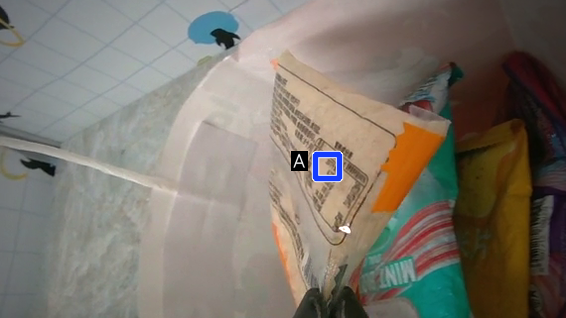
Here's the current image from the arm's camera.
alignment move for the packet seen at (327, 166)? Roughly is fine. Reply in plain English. Aiming the tool tip at the packet seen at (327, 166) without moving forward requires 0 centimetres to the left and 3 centimetres up.
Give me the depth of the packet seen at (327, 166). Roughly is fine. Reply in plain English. The camera sees the packet seen at (327, 166) at a depth of 9 centimetres.
